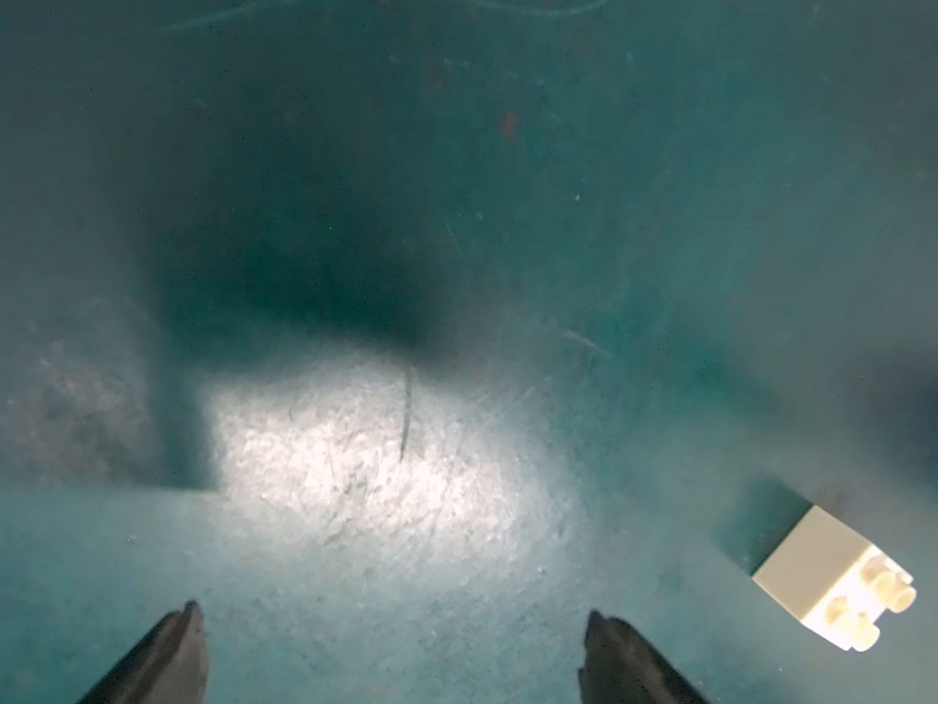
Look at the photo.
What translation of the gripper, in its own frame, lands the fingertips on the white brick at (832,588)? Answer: 14.0 centimetres right, 4.8 centimetres down, 5.3 centimetres forward
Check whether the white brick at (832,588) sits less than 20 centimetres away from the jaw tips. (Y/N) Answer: Y
